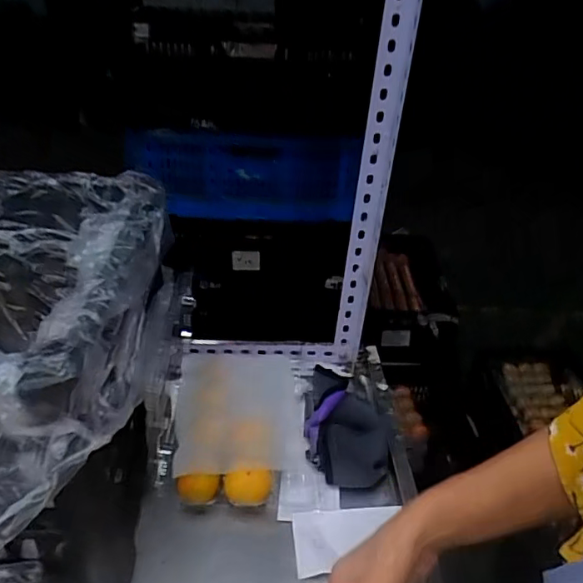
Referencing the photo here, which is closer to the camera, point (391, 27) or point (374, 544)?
point (374, 544)

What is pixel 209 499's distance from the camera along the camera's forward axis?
1.817 feet

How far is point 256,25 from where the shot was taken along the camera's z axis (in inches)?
37.79

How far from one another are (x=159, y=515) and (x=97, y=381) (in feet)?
0.694

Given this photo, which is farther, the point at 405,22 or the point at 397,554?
the point at 405,22

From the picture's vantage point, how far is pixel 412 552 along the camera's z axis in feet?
1.374

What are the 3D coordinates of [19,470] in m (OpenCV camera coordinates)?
(-0.191, 0.126, 0.363)

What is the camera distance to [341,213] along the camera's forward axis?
3.834 ft

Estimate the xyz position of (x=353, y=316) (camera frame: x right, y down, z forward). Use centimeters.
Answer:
(8.6, 3.4, 71.7)

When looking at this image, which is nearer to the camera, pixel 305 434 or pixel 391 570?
pixel 391 570

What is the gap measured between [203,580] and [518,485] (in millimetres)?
316

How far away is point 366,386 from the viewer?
0.732 metres

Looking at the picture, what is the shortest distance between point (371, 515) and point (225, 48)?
2.734ft

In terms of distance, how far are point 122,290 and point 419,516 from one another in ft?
1.010

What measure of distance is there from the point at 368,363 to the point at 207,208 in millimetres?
619

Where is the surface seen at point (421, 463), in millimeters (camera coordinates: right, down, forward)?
(322, 427, 1286)

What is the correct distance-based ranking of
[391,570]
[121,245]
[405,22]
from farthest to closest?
[405,22] > [121,245] > [391,570]

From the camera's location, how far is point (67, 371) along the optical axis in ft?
1.096

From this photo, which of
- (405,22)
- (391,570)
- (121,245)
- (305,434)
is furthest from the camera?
(305,434)

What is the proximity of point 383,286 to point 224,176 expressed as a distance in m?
0.857

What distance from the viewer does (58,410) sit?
340 millimetres

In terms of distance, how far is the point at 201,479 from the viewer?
0.552 meters

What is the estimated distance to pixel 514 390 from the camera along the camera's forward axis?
148.5cm
